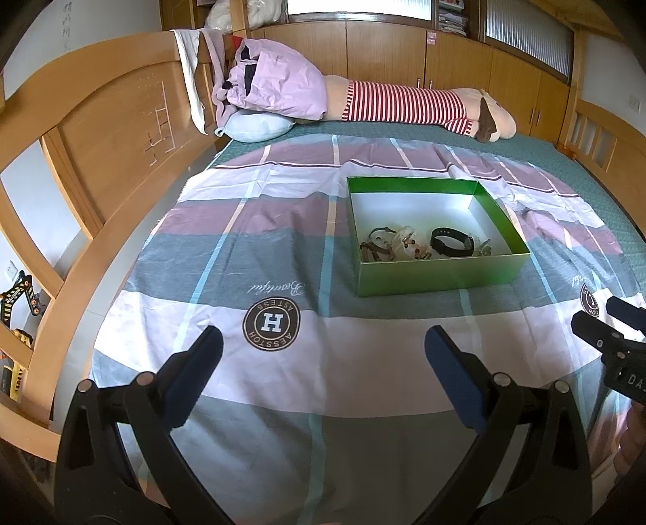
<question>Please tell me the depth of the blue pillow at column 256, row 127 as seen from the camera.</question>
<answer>71.7 cm.</answer>
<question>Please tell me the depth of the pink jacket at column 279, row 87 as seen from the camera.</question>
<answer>64.5 cm.</answer>
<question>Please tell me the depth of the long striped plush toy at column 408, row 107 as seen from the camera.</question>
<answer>83.0 cm.</answer>
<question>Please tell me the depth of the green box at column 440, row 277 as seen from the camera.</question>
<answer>30.7 cm.</answer>
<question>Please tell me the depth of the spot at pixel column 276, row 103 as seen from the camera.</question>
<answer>64.0 cm.</answer>
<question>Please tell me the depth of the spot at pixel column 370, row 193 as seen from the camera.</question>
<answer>44.3 cm.</answer>
